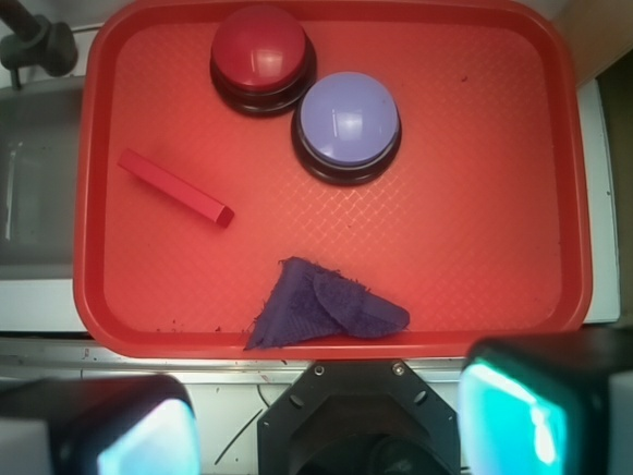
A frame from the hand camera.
From the camera's view, relative to the long narrow red block at (174, 187), the red tray at (490, 218) is on the right.
Compared with the pale blue-lavender button at (348, 122), the red tray at (490, 218) sits to the right in the photo.
The crumpled blue-purple cloth at (327, 305) is the target; the vertical direction the long narrow red block at (174, 187) needs to travel in the image is down.
The red tray at (490, 218) reaches the red button at (262, 49) after moving, by the camera's directions, 18.1 centimetres to the left, 12.0 centimetres up and 3.4 centimetres back.
If the long narrow red block at (174, 187) were picked up and set down at the crumpled blue-purple cloth at (327, 305), it would have traveled across the image to the right.
